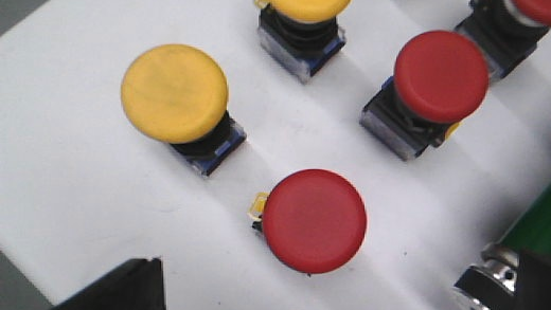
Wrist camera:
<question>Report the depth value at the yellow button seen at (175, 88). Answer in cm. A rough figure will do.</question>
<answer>19 cm</answer>
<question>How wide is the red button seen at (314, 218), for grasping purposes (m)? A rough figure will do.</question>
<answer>0.04 m</answer>
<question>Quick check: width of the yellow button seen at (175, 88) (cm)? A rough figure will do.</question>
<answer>4 cm</answer>
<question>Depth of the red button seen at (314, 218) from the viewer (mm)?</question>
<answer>190 mm</answer>
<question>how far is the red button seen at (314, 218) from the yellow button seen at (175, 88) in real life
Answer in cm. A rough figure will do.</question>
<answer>7 cm</answer>
